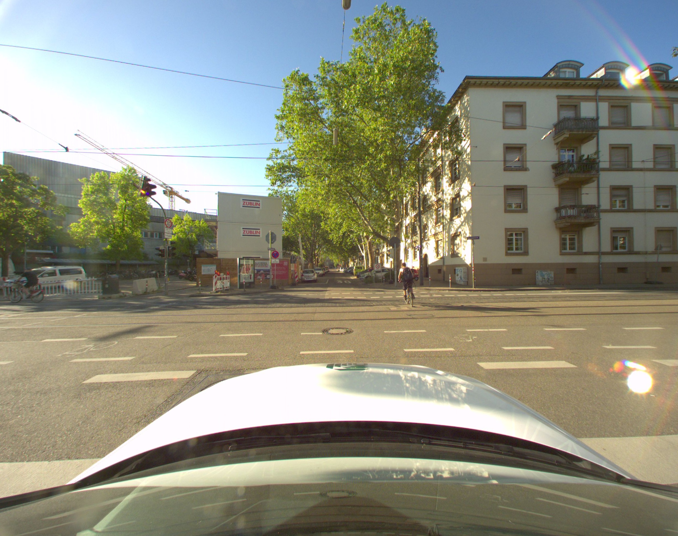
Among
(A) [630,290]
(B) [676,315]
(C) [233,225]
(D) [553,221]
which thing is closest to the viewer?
(B) [676,315]

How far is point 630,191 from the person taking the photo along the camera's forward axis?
19.4 meters

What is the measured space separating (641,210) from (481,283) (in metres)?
13.6

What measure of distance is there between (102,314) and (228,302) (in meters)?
4.44

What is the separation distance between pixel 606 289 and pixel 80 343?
25.0m

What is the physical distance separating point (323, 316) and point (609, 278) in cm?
2344

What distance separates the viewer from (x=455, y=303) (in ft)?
34.6

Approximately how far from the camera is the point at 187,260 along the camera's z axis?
55608 millimetres

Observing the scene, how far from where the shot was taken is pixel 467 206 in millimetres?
19556

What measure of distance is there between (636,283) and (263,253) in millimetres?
30739

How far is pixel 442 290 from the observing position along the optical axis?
17426 millimetres

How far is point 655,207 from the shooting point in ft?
63.8

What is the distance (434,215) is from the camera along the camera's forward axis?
25.8m

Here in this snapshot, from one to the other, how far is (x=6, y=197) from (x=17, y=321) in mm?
19088

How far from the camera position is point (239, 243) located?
2480cm

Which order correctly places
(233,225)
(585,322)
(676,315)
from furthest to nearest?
(233,225) > (676,315) > (585,322)

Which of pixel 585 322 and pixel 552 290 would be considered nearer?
pixel 585 322

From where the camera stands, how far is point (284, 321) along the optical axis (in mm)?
7427

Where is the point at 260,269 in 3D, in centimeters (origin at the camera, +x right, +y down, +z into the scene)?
(-782, 29, 2385)

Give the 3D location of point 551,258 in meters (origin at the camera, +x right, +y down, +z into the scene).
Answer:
(15.64, -0.62, 19.12)

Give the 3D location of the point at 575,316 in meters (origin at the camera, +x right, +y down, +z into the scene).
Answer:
(6.98, 1.49, 7.65)

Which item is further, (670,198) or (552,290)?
(670,198)
